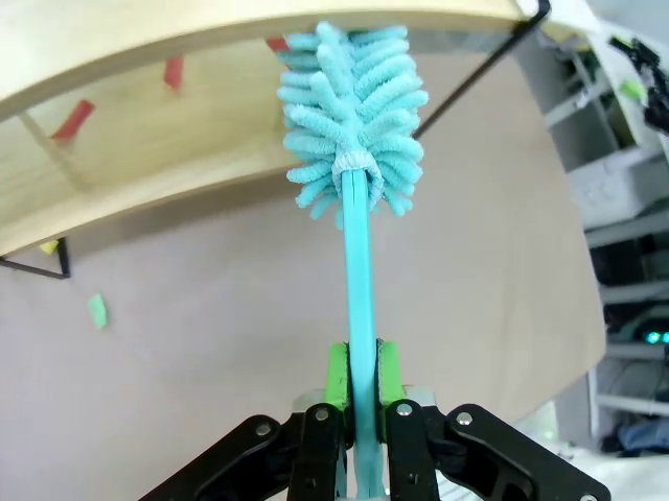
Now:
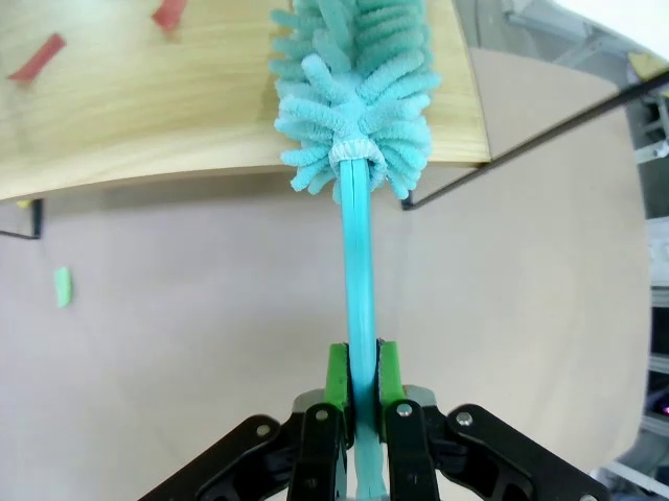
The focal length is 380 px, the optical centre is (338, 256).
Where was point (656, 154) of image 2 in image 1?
[576, 106]
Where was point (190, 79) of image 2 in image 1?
[201, 122]
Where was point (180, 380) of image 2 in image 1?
[214, 363]
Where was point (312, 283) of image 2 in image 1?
[301, 262]
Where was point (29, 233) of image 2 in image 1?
[60, 272]
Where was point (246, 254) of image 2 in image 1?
[246, 250]
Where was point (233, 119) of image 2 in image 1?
[238, 143]
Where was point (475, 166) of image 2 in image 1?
hidden
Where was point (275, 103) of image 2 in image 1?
[262, 129]
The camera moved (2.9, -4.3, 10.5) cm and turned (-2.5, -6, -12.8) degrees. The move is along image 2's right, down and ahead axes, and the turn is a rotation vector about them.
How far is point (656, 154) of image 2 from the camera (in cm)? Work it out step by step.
In image 1: (576, 106)
Lens distortion: too large to triangulate
Estimated depth ≈ 107.8 cm
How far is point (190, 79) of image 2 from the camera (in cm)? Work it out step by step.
In image 1: (201, 122)
Lens distortion: too large to triangulate
Estimated depth ≈ 19.0 cm
